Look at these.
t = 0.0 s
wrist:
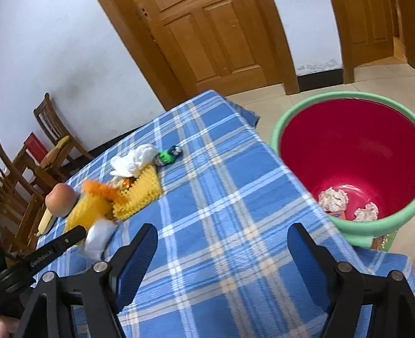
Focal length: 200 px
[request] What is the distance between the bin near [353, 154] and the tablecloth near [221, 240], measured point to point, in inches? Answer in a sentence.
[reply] The Euclidean distance from the bin near [353, 154] to the tablecloth near [221, 240] measures 13.2 in.
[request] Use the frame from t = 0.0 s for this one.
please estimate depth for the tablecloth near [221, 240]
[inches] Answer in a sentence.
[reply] From where the picture was taken, the tablecloth near [221, 240] is about 7.4 in away.
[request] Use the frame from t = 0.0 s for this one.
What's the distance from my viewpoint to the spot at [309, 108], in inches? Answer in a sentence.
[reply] The spot at [309, 108] lies at roughly 11.6 in from the camera.
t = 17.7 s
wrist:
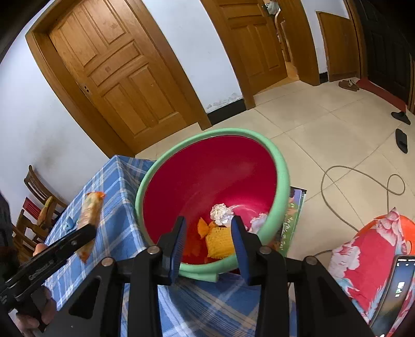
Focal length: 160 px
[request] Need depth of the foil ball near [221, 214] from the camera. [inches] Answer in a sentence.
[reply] Measured from the camera, the foil ball near [221, 214] is 16.3 in away.
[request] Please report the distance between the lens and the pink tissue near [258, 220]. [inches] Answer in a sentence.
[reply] The distance from the camera to the pink tissue near [258, 220] is 14.5 in.
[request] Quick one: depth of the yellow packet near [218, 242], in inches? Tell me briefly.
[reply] The yellow packet near [218, 242] sits 13.4 in from the camera.
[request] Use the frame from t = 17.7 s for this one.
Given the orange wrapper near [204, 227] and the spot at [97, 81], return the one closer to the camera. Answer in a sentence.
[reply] Comparing how far the orange wrapper near [204, 227] and the spot at [97, 81] are from the camera, the nearer is the orange wrapper near [204, 227].
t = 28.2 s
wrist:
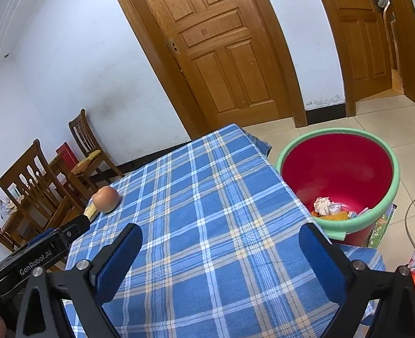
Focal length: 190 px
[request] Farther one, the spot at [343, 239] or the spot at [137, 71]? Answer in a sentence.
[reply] Of the two, the spot at [343, 239] and the spot at [137, 71], the farther is the spot at [137, 71].
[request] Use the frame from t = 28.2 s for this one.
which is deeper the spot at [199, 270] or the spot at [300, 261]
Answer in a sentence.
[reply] From the camera's viewpoint, the farther of the spot at [199, 270] and the spot at [300, 261] is the spot at [199, 270].
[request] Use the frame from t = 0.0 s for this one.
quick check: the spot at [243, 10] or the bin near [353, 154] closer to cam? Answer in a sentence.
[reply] Of the spot at [243, 10] and the bin near [353, 154], nearest the camera position is the bin near [353, 154].
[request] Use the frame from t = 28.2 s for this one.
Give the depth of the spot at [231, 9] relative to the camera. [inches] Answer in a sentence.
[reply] By my estimate, the spot at [231, 9] is 41.8 in from the camera.
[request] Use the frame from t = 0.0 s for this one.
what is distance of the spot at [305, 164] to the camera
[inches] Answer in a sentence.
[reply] The range from the camera to the spot at [305, 164] is 14.6 in.
